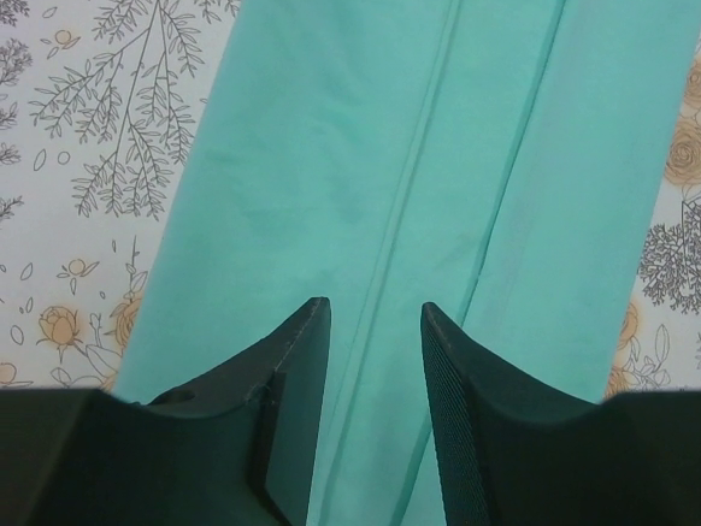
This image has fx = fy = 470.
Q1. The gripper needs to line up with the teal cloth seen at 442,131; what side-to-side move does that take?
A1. 0.036 meters right

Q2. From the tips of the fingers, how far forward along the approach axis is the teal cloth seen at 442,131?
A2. 0.131 meters

